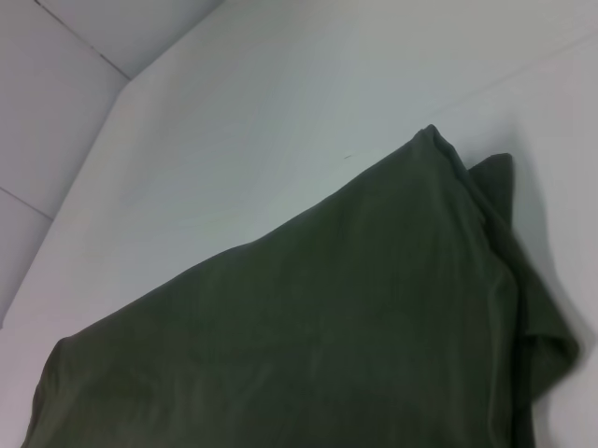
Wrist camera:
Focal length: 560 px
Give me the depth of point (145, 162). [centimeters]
Approx. 83.8 cm.
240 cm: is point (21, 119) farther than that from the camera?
No.
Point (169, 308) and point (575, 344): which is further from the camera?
Point (169, 308).
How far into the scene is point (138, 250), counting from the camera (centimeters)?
Approx. 66.8 cm.
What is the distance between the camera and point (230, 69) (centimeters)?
Approx. 79.8 cm.
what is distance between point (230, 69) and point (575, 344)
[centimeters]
Approx. 65.1 cm.
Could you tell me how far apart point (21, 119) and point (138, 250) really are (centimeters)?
Approx. 54.6 cm.
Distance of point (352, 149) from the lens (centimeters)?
Approx. 46.4 cm.
